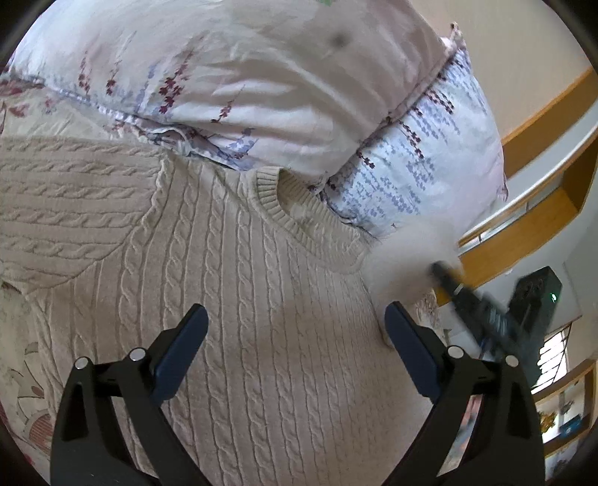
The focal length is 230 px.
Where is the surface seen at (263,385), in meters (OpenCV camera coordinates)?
(-0.025, 0.102, 0.142)

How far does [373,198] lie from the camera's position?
34.9 centimetres

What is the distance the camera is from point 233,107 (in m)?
0.18

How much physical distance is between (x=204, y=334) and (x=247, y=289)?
0.258 feet

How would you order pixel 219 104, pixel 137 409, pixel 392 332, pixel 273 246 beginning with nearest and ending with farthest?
pixel 137 409 → pixel 392 332 → pixel 219 104 → pixel 273 246

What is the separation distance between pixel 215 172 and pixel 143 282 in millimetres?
133

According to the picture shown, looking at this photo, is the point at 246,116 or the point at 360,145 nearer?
the point at 246,116

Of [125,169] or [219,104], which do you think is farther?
[219,104]

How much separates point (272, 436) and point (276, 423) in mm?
11

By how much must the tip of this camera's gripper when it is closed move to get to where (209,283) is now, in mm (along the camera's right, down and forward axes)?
(-64, -7, 27)

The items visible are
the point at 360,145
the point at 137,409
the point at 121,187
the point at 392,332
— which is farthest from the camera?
the point at 360,145

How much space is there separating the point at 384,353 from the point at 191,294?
25.7 cm

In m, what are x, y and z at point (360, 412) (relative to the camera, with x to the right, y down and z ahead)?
(0.066, 0.175, 0.187)

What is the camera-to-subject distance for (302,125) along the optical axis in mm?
214

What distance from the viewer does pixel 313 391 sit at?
166mm

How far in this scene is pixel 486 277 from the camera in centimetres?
125.5

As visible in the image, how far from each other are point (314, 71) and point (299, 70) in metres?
0.02

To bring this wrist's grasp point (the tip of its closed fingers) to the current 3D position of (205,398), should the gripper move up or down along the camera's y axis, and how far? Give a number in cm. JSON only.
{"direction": "down", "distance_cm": 5.9}

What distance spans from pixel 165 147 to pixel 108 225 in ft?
0.34

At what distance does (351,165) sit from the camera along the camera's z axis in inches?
12.91

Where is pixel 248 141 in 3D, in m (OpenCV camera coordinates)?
(-0.049, -0.103, 0.209)

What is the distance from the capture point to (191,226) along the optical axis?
0.17 meters

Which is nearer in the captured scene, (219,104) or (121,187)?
(121,187)

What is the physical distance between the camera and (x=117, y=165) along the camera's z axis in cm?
13.6

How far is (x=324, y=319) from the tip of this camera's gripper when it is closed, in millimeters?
110

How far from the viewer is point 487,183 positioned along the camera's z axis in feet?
1.18

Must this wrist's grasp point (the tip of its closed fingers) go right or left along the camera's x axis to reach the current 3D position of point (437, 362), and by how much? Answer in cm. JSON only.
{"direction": "right", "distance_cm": 4.8}
